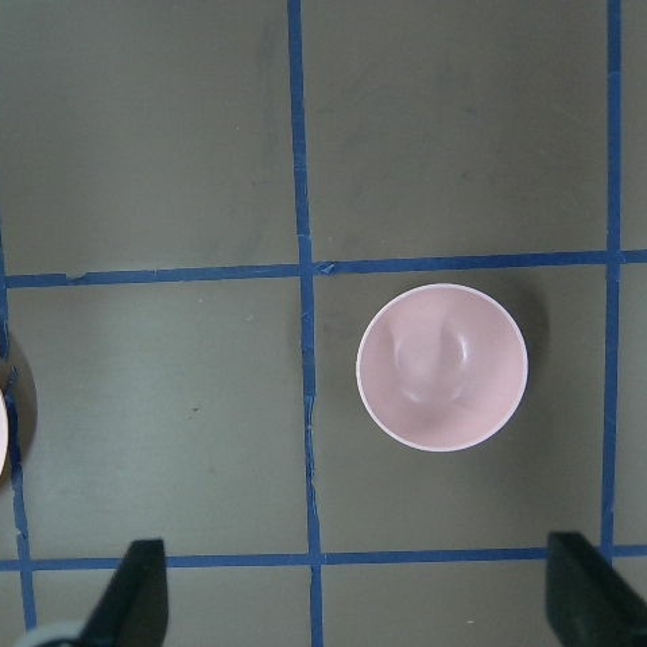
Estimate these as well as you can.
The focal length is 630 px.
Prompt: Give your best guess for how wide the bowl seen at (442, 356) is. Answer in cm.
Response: Approximately 11.9 centimetres.

